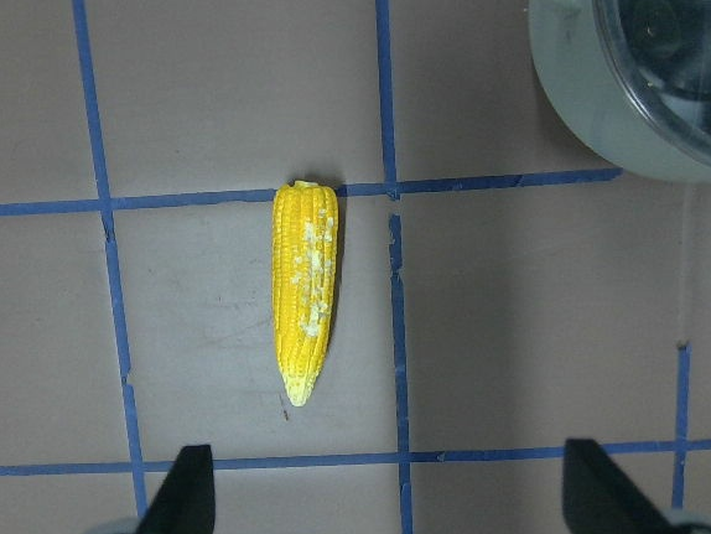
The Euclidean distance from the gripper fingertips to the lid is 39.2 centimetres.
